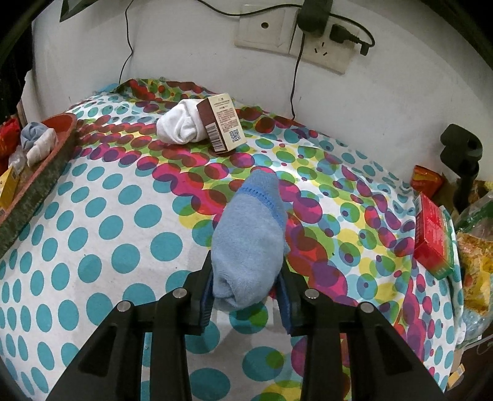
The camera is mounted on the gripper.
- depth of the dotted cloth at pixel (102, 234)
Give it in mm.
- Roughly 122 mm.
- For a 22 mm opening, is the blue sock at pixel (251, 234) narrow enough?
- No.
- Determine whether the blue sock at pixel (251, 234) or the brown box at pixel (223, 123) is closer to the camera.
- The blue sock.
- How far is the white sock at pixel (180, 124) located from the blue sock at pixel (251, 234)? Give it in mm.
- Roughly 166 mm.
